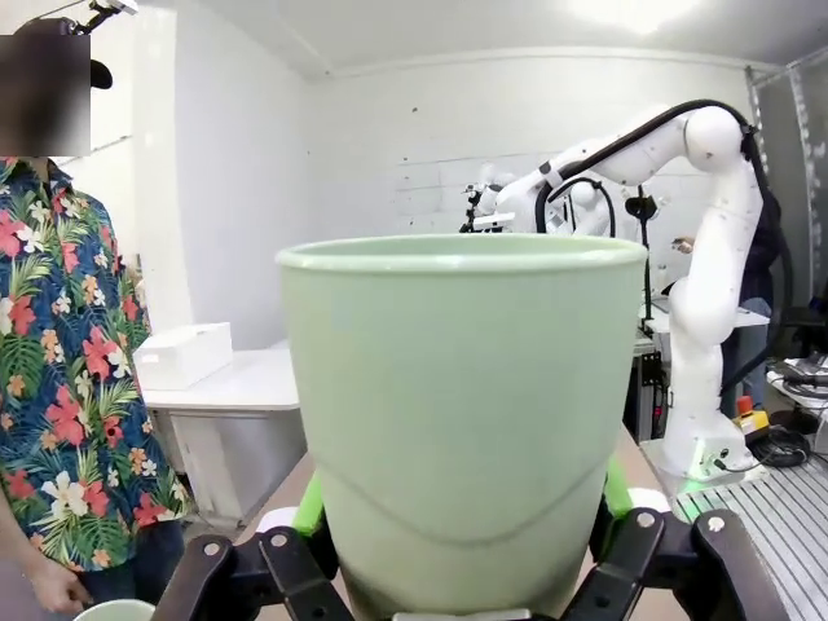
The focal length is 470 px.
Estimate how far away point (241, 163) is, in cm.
242.7
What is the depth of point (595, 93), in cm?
344.8
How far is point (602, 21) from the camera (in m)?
2.949
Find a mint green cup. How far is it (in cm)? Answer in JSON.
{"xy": [461, 361], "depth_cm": 6.4}
